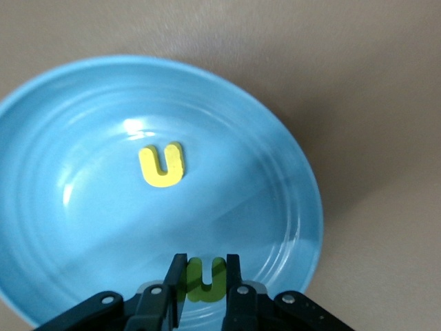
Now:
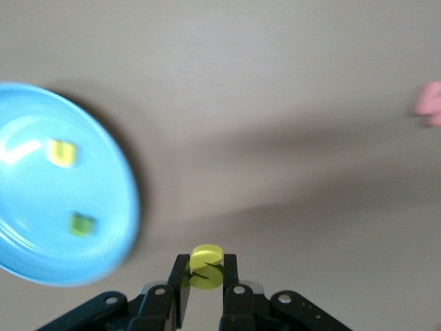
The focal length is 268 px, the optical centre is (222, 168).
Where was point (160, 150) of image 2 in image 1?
[309, 104]
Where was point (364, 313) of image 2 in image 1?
out of view
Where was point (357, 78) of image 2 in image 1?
out of view
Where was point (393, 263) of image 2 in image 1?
out of view
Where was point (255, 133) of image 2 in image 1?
out of view
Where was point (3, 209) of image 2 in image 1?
[86, 281]
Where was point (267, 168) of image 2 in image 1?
out of view
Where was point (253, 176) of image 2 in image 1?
out of view
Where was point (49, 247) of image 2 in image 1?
hidden
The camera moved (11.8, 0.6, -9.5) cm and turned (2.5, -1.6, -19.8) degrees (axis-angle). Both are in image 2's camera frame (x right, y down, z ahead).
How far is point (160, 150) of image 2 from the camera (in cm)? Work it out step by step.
Same point in image 1: (309, 104)
Lens distortion: small
With the camera's turn undone = (309, 104) rotated by (-2.5, 1.6, 19.8) degrees = (331, 150)
Shift in x = 331 − 160 = 171 px
Pixels from centre = 331 − 222 = 109 px
Depth = (focal length × move right − pixels from centre × move ahead) ÷ shift = (268 × 11.8 − 109 × (-9.5)) ÷ 171 = (3162.4 − (-1035.5)) ÷ 171 = 4197.9 ÷ 171 = 24.5 cm
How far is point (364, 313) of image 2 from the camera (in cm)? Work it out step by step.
Same point in image 1: out of view, so can't triangulate
Depth by eye ≈ 26.4 cm
